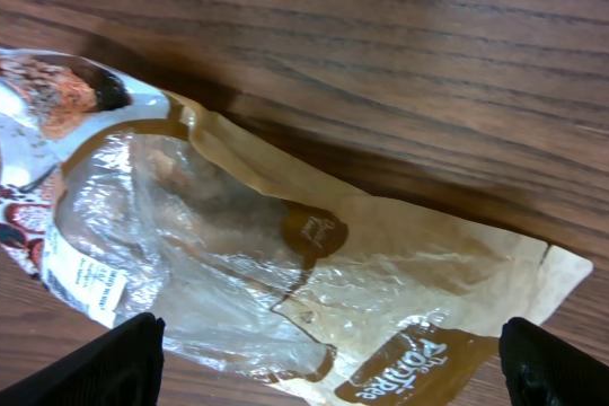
* **the white label at (85, 282) side relative to gripper (left/right):** left
* **the white label at (85, 282) distance along gripper axis (cm):** 4.1
